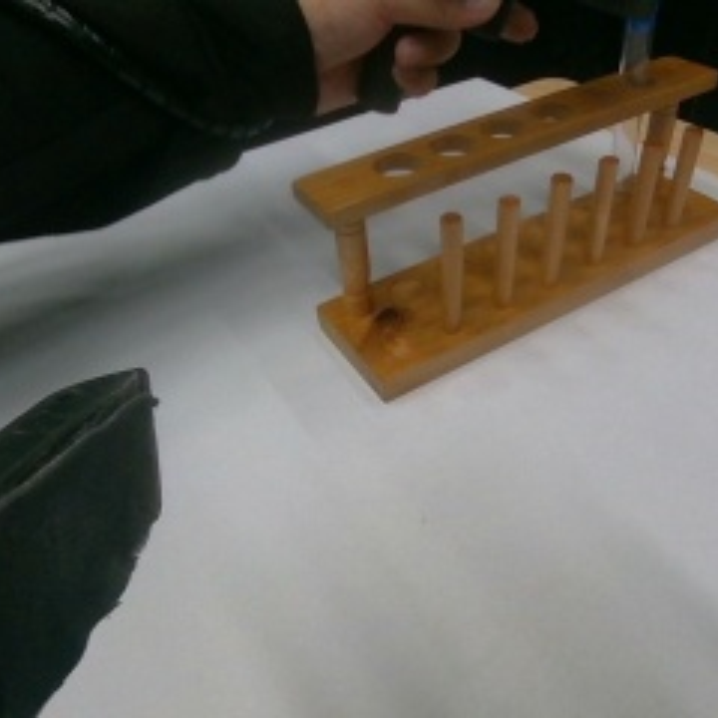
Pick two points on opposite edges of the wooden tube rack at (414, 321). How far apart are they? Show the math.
Physical span ≈ 19.4 cm
Edge pixels: (344, 288), (693, 172)
Apparent span = √((693 − 344)² + (288 − 172)²) = 368 px
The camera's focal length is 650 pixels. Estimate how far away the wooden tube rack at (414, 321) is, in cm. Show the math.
Depth = focal length × physical span ÷ apparent span = 650 × 19.4 ÷ 368 = 34.3 cm
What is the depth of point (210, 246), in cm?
40.8
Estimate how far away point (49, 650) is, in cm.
6.7
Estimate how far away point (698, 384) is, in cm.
29.4
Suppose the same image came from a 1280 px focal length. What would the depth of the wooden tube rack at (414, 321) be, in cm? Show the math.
Depth = focal length × physical span ÷ apparent span = 1280 × 19.4 ÷ 368 = 67.5 cm
